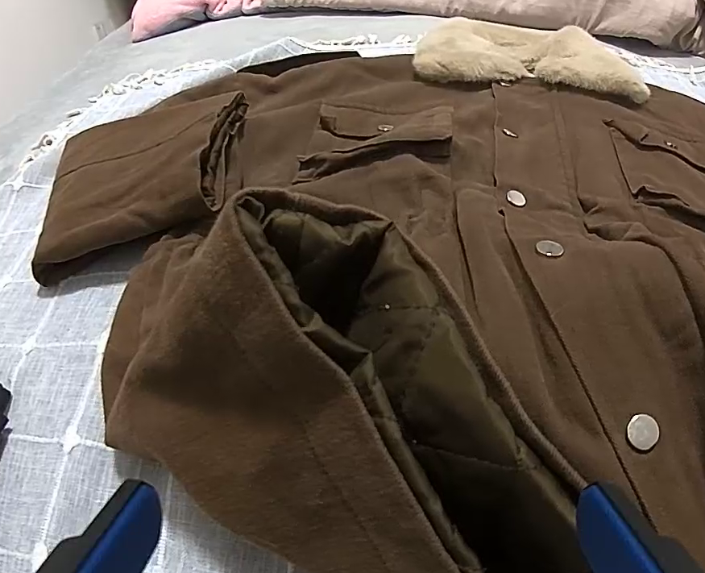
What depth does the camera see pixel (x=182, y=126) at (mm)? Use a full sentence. Measured from the camera, pixel (x=182, y=126) is 371 mm away.
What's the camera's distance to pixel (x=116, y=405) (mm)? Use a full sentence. The distance from the camera to pixel (x=116, y=405) is 214 mm.
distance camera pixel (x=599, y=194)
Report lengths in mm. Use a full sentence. In camera coordinates, pixel (x=599, y=194) has a depth of 298 mm.
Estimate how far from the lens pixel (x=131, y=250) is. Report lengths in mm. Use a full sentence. By my estimate, pixel (x=131, y=250) is 340 mm from the camera.
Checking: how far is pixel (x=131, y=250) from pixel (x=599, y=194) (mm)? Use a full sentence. The 3D distance between pixel (x=131, y=250) and pixel (x=599, y=194) comes to 329 mm.
